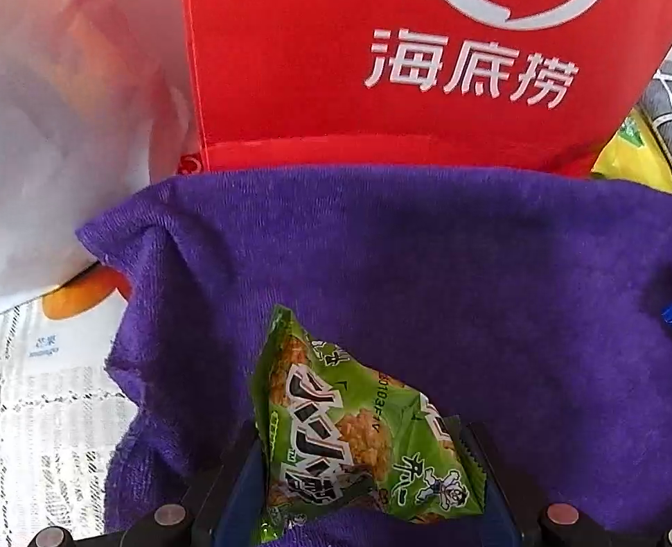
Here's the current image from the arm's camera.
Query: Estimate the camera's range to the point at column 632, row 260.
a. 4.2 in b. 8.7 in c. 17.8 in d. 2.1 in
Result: b. 8.7 in
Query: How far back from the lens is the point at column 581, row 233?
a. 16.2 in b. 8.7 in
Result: b. 8.7 in
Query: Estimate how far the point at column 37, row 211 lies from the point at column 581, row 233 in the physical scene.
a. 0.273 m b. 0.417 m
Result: a. 0.273 m
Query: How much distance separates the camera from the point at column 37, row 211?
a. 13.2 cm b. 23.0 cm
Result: a. 13.2 cm
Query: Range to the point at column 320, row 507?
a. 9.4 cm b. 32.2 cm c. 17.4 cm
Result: a. 9.4 cm
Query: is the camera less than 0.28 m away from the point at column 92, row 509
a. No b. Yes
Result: b. Yes
